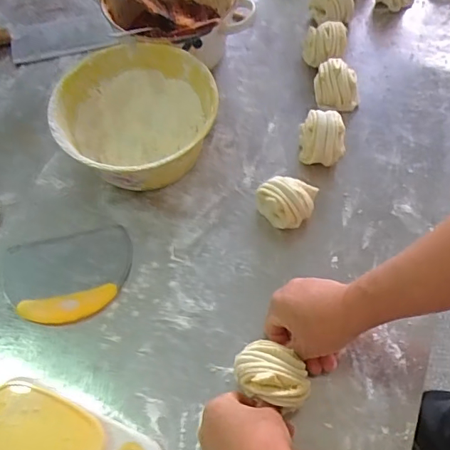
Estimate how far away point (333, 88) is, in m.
0.652
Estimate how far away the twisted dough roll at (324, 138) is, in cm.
64.0
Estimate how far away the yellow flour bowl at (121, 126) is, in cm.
63.7
